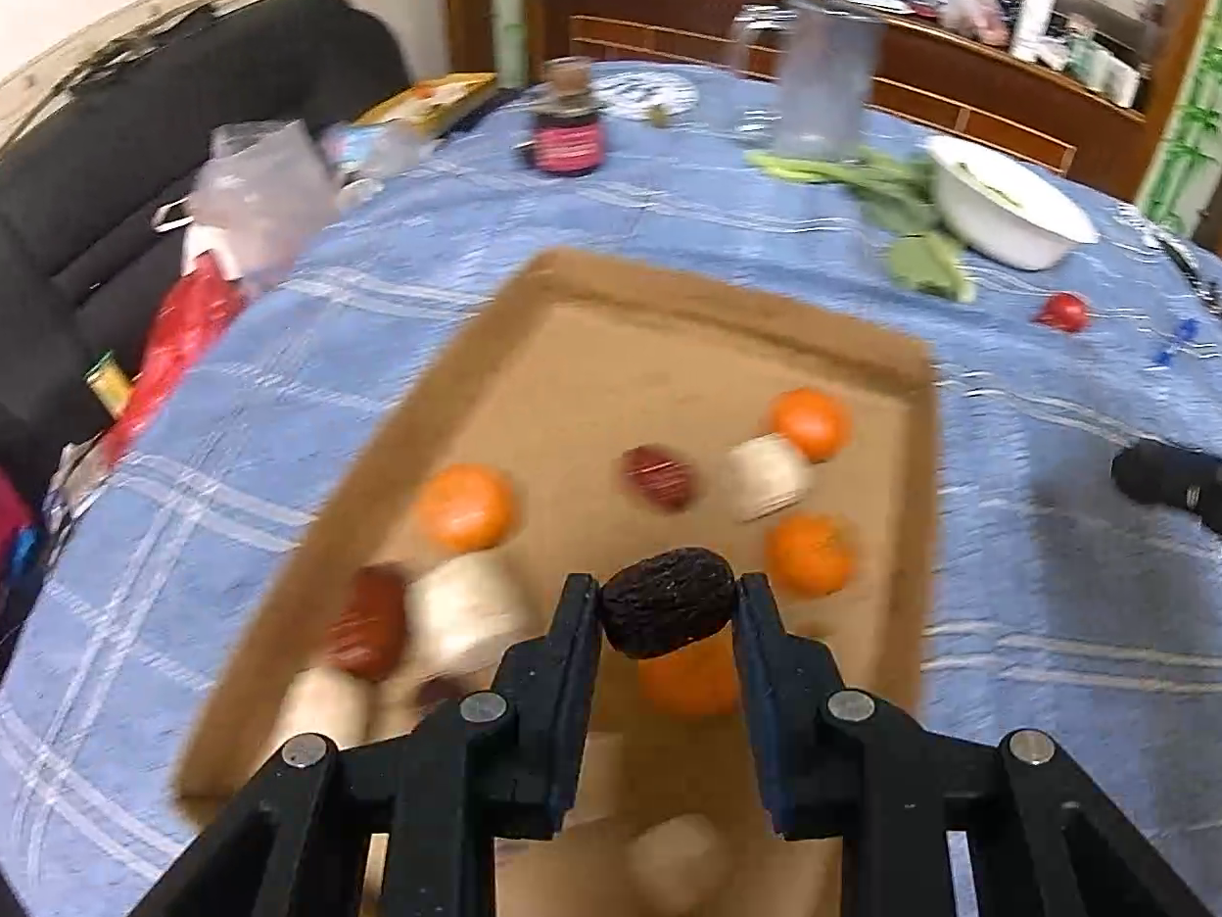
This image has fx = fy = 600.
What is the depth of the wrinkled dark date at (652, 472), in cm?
23.4
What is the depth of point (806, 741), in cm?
7.3
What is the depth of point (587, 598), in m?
0.109
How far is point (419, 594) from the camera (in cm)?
18.1
